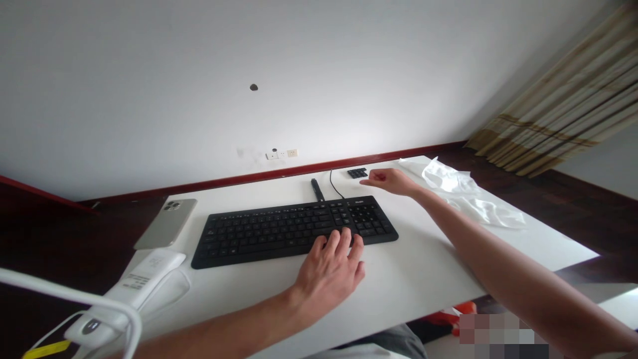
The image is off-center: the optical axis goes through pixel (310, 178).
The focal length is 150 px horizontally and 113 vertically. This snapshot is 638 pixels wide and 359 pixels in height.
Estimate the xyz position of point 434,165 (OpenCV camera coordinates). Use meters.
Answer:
(0.401, -0.056, 0.499)

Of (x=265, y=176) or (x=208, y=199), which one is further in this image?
(x=265, y=176)

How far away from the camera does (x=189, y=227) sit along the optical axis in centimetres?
38.3

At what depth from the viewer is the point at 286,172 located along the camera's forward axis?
4.786ft

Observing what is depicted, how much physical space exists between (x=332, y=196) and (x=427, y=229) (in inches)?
9.28

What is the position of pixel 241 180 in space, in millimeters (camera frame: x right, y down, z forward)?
(-585, 18, 1298)

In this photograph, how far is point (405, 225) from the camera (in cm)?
35.5

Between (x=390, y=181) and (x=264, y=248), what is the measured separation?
1.132 feet

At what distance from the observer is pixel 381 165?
0.549 m

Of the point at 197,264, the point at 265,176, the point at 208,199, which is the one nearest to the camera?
the point at 197,264

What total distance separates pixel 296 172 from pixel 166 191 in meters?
1.181

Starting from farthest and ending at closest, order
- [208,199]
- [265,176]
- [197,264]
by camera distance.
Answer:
[265,176] → [208,199] → [197,264]

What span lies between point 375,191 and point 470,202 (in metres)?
0.231

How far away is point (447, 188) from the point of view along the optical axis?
0.447 meters

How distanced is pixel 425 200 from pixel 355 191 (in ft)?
0.557

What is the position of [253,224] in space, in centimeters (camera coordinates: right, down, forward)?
(-13.4, 14.2, 35.9)

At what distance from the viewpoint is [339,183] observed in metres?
0.475

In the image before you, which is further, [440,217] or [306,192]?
[306,192]

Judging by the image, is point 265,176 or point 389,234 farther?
point 265,176

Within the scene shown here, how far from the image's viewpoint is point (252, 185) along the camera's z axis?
19.07 inches

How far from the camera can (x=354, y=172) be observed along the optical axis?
1.682ft

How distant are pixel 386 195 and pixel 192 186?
59.12 inches

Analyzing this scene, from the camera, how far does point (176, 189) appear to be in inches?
52.48
